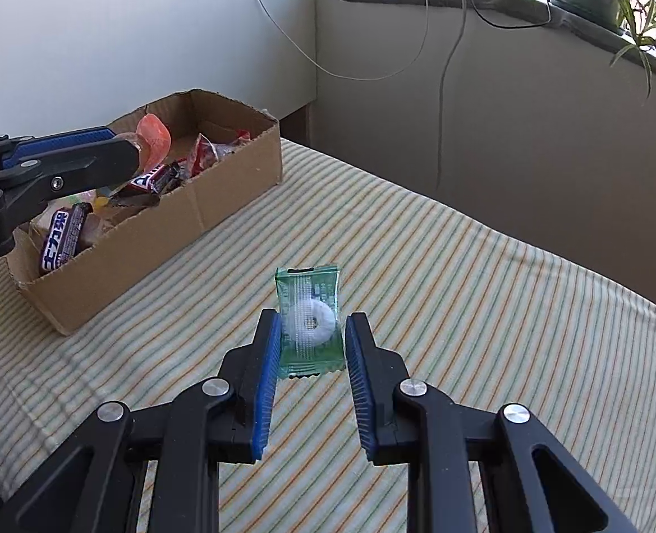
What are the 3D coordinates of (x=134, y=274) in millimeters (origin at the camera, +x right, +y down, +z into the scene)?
(-148, 8, 237)

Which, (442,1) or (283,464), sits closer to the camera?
(283,464)

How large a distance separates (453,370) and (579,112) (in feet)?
1.59

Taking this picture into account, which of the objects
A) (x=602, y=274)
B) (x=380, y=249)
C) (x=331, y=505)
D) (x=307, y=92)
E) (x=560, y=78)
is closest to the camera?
(x=331, y=505)

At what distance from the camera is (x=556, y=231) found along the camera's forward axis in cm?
55.9

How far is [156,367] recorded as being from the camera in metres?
0.20

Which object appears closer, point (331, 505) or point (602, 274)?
point (331, 505)

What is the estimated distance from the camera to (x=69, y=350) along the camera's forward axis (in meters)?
0.20

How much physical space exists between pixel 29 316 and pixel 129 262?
122 mm

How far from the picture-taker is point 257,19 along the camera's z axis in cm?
46.9

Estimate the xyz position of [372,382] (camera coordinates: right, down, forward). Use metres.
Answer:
(0.012, 0.030, 0.084)

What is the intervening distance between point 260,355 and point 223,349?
0.14 m

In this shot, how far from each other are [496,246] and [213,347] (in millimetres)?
239

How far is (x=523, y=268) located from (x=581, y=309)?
0.07 meters

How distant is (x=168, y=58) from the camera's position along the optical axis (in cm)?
38.3

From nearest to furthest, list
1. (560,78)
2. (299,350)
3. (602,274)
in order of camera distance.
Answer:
(299,350)
(560,78)
(602,274)

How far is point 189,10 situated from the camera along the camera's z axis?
1.191 ft

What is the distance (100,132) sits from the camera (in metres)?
0.13

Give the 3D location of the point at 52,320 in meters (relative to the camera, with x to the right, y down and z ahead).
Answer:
(-0.196, 0.044, 0.189)

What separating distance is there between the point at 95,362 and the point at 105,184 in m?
0.15

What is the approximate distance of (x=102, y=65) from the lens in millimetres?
309

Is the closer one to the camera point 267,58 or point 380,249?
point 380,249

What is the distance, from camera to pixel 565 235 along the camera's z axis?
550 mm
